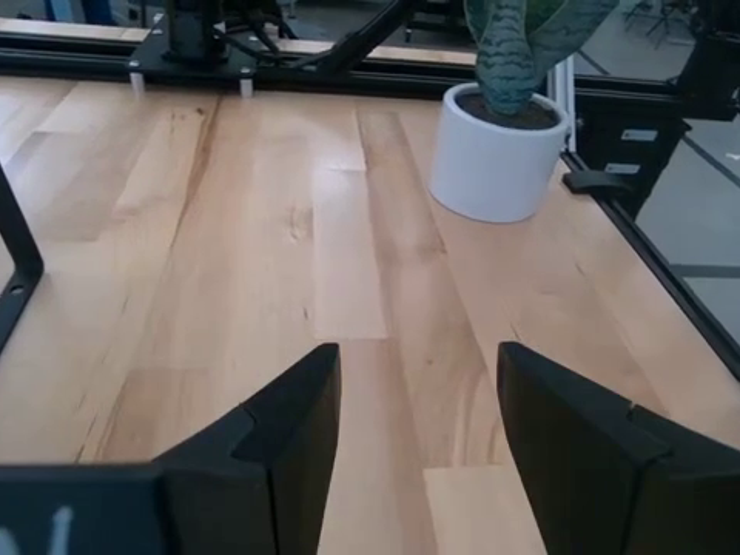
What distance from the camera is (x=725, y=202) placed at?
2319 mm

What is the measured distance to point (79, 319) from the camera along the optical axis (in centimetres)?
27.0

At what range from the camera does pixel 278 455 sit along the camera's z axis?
0.061 metres

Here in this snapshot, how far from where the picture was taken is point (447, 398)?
10.02 inches

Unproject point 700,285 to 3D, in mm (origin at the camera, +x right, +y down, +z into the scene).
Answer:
(1215, 31, 1802)

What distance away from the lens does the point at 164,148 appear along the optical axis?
1.372 feet

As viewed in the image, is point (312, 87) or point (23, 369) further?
point (312, 87)

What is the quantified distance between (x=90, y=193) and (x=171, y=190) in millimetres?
55

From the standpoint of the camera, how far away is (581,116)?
1.909ft

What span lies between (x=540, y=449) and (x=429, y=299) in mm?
226

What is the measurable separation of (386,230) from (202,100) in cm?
26.2

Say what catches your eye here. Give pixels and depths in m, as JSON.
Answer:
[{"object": "white pot", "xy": [500, 147], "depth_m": 0.345}]

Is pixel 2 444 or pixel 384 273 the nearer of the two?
pixel 2 444

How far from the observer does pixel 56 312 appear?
272 millimetres

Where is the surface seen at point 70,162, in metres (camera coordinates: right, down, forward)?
(-0.232, -0.089, 0.387)

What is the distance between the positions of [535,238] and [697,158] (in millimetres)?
2896

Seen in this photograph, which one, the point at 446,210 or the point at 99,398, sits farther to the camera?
the point at 446,210

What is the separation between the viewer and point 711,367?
290 mm
